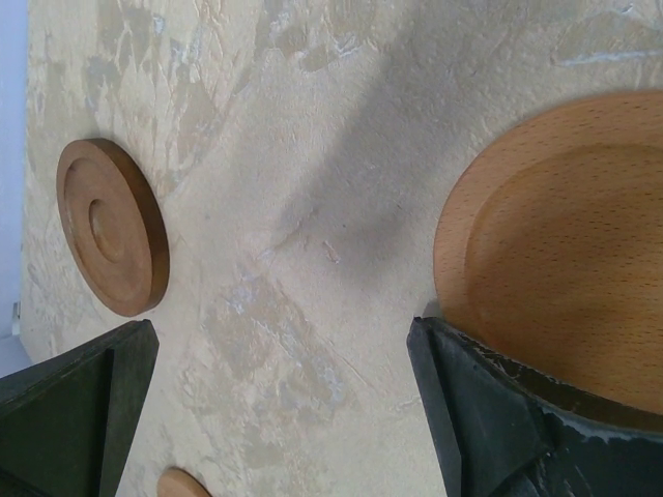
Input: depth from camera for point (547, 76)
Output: Approx. 0.111 metres.
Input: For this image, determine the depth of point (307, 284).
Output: Approx. 0.182 metres.
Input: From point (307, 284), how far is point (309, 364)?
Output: Approx. 0.039 metres.
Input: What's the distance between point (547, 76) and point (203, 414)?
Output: Approx. 0.251 metres.
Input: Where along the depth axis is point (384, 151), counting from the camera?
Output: Approx. 0.144 metres.
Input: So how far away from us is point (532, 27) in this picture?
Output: Approx. 0.110 metres.
